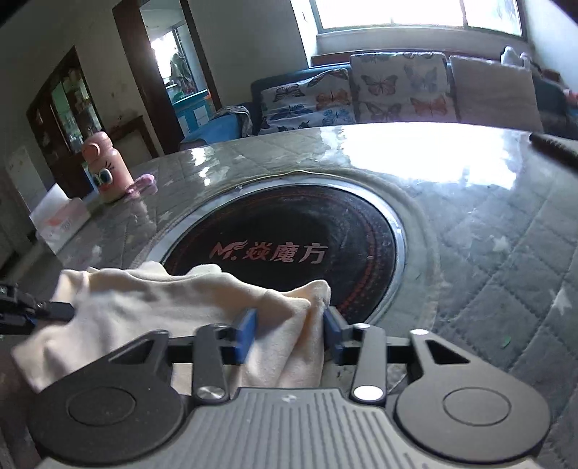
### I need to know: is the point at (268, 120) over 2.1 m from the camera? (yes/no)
No.

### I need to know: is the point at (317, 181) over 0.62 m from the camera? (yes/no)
No.

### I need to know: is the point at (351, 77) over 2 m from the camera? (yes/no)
No.

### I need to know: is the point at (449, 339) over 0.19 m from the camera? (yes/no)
No.

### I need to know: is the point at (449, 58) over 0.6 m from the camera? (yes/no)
Yes.

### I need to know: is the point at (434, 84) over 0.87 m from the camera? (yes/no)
Yes.

